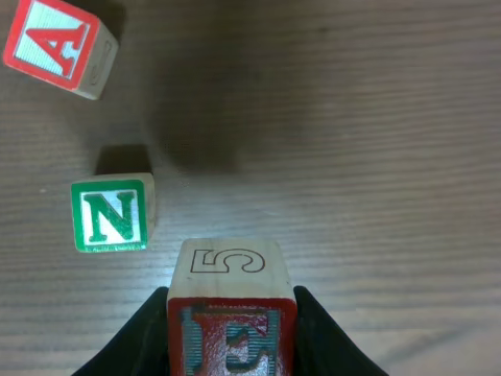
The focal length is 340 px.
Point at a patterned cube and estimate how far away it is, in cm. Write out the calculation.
Location: (230, 299)
Edges: (167, 307), (295, 307)
Span in pixels = 295 − 167 = 128 px
Physical span ≈ 2.8 cm
Distance from the camera = focal length × physical span ÷ span in pixels = 340 × 2.8 ÷ 128 = 7.4 cm
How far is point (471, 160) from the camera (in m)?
0.177
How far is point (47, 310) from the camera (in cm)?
17.1
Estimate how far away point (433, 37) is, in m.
0.167
